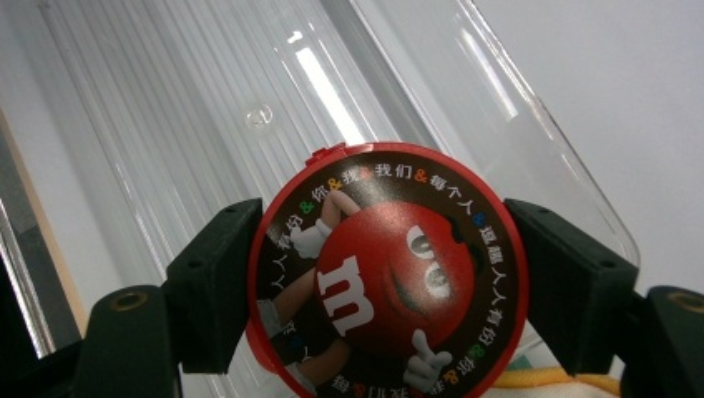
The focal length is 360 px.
what is distance of the point at (x=25, y=221) to the camera
(A) 96 mm
(B) 174 mm
B

Could you tell me how far apart the point at (x=246, y=70) and the point at (x=188, y=377) really are?
(A) 152 mm
(B) 272 mm
A

How far from the camera would you say the point at (x=246, y=70) is?
(A) 49 mm
(B) 190 mm
(C) 96 mm
(D) 376 mm
B

What's the distance between the point at (x=686, y=216) and the point at (x=470, y=193)?
(A) 121 mm
(B) 174 mm
(C) 249 mm
B

Which one is closer up, the point at (x=470, y=193) or the point at (x=188, y=377)?
(A) the point at (x=470, y=193)
(B) the point at (x=188, y=377)
A

The point at (x=686, y=216) is how far from the camera?
(A) 20 mm
(B) 87 mm
(C) 180 mm
(D) 42 mm
C

